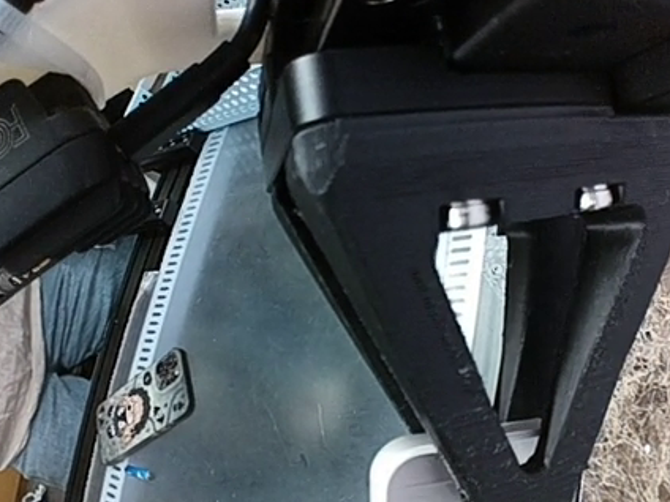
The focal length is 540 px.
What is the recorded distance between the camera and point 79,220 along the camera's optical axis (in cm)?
7.1

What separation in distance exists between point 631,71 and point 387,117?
0.036 meters

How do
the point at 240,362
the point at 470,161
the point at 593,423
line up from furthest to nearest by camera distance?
1. the point at 240,362
2. the point at 593,423
3. the point at 470,161

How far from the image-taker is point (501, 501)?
84mm

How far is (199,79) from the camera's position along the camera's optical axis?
0.081 m

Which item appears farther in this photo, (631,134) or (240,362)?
(240,362)

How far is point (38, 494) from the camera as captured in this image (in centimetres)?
191.4

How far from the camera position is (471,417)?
7.9cm

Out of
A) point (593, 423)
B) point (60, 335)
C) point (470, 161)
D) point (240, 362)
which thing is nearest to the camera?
point (470, 161)

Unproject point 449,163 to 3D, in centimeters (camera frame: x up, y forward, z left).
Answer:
(1.1, 6.3, -1.4)

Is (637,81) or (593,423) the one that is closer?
(637,81)

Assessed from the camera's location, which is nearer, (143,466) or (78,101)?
(78,101)

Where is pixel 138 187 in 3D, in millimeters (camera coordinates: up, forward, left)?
(10, 77, 29)

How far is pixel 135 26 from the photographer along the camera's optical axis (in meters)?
0.075

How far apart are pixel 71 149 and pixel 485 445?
75 mm

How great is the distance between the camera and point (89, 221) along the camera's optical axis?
72 millimetres

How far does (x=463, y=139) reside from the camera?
0.063m

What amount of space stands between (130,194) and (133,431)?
1.780ft

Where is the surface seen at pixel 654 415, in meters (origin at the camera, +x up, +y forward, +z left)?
(-0.104, 0.289, -0.201)

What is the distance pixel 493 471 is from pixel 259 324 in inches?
17.39

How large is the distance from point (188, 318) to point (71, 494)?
28.8 cm

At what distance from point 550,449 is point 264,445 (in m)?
0.399

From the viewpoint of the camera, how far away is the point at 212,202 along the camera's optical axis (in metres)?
0.645
